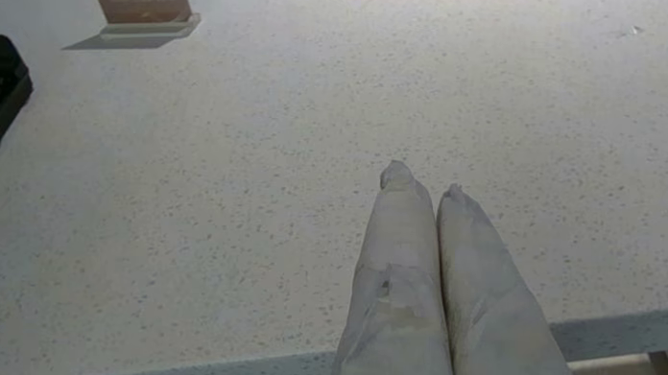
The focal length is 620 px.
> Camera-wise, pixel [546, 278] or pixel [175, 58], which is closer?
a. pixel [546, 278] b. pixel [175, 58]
a.
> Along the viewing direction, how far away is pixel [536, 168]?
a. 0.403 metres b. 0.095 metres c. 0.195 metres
a.
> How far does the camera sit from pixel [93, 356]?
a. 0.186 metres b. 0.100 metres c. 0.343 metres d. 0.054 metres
c.
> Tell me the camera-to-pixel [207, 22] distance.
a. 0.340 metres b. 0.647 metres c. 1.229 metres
b.
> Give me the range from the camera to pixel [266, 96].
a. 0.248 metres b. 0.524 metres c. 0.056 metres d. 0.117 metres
b.
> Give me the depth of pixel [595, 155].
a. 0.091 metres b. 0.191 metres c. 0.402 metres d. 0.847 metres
c.
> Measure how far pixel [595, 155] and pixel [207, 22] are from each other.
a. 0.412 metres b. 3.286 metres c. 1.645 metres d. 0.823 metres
a.
